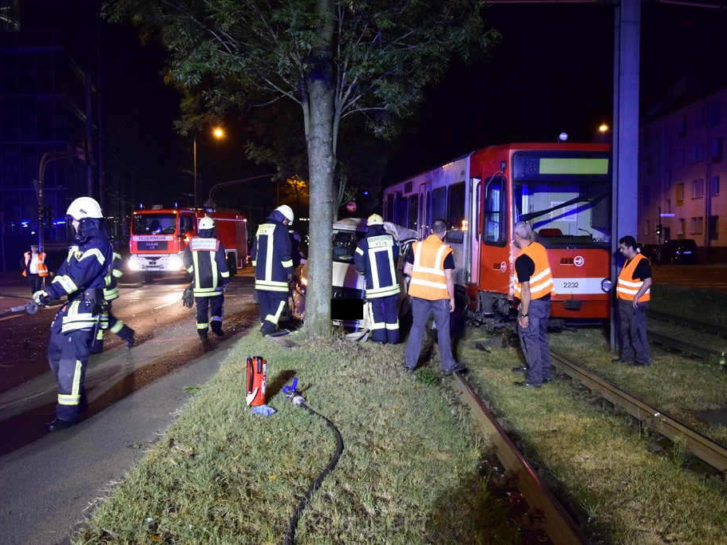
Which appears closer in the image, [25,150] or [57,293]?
[57,293]

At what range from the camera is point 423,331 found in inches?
316

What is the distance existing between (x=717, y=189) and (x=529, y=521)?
4717 cm

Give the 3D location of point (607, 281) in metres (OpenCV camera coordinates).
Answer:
(3.63, 0.13, 9.65)

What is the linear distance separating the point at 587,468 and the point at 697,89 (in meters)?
54.0

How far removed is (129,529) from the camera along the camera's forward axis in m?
3.69

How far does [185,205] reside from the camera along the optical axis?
181 ft

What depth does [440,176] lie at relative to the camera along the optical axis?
13.5 m

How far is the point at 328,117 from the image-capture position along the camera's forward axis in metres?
9.64

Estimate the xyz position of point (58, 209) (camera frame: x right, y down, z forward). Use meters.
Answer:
(-19.02, -3.93, 39.78)

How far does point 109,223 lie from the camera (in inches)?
1614

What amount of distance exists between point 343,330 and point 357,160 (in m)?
17.9

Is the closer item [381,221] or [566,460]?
[566,460]

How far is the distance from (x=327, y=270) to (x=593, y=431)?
491 centimetres

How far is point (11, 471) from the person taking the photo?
481 centimetres

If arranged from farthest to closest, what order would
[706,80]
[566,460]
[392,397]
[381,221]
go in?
[706,80], [381,221], [392,397], [566,460]

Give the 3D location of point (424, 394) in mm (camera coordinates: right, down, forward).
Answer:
(666, 1326, 7012)

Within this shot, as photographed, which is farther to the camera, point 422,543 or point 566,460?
point 566,460

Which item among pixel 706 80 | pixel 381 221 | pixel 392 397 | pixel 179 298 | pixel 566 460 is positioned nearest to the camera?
pixel 566 460

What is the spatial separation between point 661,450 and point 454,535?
2.56m

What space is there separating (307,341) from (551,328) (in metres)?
5.40

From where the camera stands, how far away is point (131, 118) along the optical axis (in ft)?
161

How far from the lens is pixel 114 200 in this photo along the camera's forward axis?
44.0 metres
